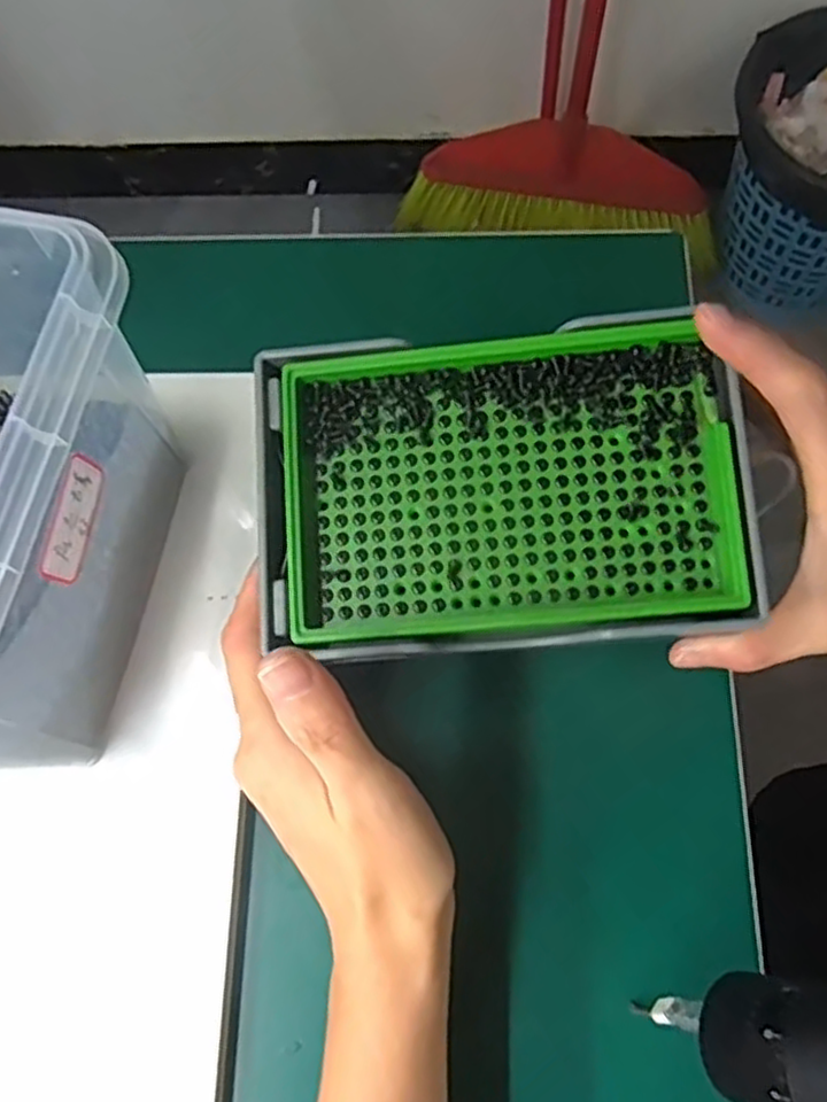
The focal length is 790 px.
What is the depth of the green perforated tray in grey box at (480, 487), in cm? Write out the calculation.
Edges: (261, 509), (751, 470)
True span ≈ 15.5 cm
Span in pixels = √((751 − 261)² + (509 − 470)²) = 492 px
Distance = focal length × true span / span in pixels = 790 × 15.5 / 492 = 24.9 cm
